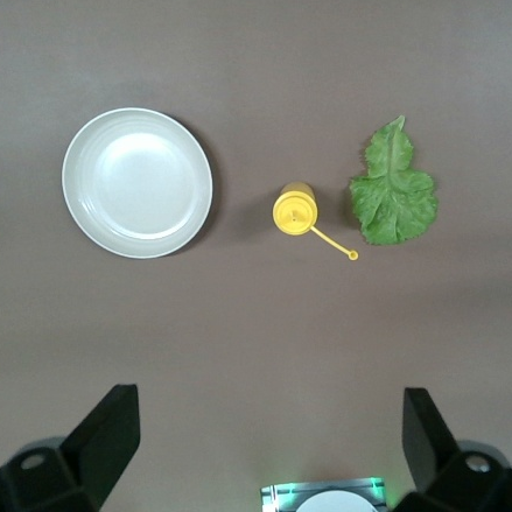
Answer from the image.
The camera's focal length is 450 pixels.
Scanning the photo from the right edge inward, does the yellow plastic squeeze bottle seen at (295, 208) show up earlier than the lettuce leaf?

no

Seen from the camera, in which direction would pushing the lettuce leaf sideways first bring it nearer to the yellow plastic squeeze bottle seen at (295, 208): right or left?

left

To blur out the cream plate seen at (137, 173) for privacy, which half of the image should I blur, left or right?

left

